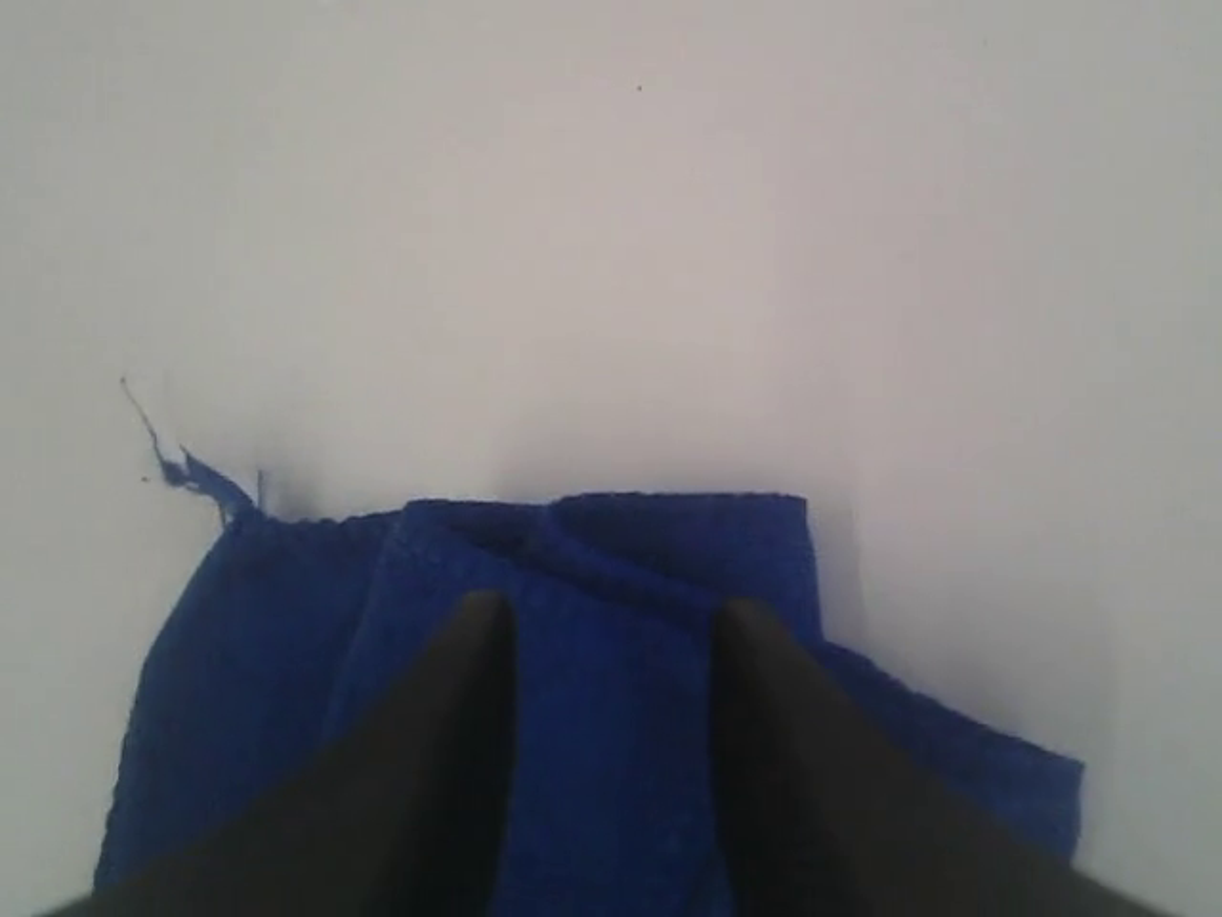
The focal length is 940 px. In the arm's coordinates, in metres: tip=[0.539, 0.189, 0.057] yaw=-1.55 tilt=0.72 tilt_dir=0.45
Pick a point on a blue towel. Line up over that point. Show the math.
Blue towel: at (298, 619)
Where the gripper would land: (649, 672)
Error right in the image: about -0.066 m
Error up in the image: about 0.008 m
Image right, in the arm's axes = (cos(yaw), sin(yaw)) = (cos(-1.55), sin(-1.55)) = (0.021, -1.000)
Image up, in the arm's axes = (-sin(yaw), cos(yaw)) = (1.000, 0.021)
Move = error right * image right + error up * image up = -0.066 * (0.021, -1.000) + 0.008 * (1.000, 0.021) = (0.007, 0.066) m
New position = tip + move = (0.539, 0.189) + (0.007, 0.066) = (0.546, 0.255) m
Length of the move = sqrt(0.007^2 + 0.066^2) = 0.066 m
Lined up to begin with (within 0.02 m)? 0.066 >= 0.02, so no
